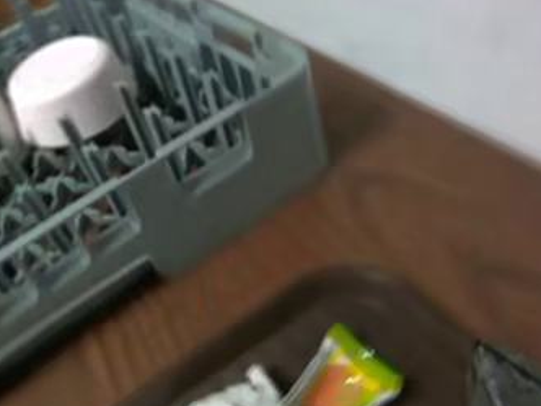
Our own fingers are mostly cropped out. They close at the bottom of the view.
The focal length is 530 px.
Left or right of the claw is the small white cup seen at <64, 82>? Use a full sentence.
For alignment with the small white cup seen at <64, 82>, the direction of travel is left.

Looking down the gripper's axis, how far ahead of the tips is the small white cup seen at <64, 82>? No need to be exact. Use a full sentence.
Counting only the direction the gripper points, the small white cup seen at <64, 82> is ahead of the jaw tips by 37 cm.

